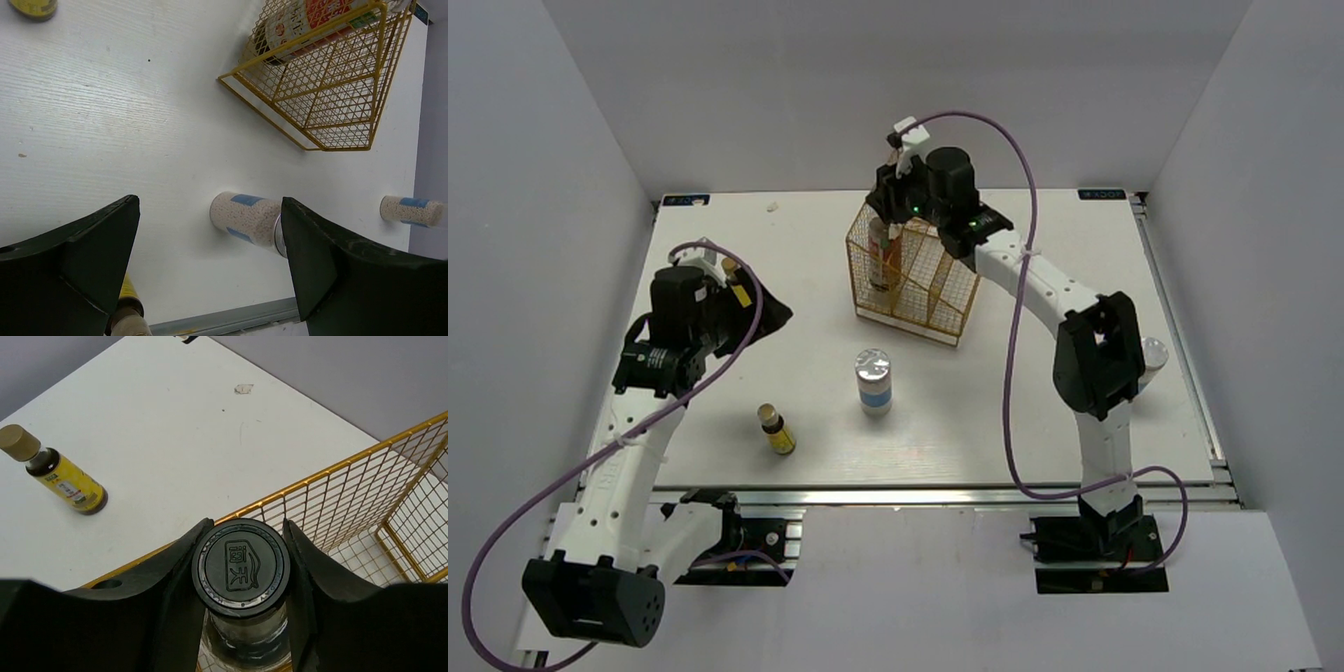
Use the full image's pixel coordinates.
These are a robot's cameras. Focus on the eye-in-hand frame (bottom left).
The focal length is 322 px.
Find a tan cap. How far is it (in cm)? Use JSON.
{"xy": [19, 443], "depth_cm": 30.5}
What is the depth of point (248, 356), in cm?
54.0
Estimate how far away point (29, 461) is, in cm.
32.7
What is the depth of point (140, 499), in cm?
43.6
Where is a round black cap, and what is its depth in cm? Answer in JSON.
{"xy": [241, 569], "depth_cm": 9.8}
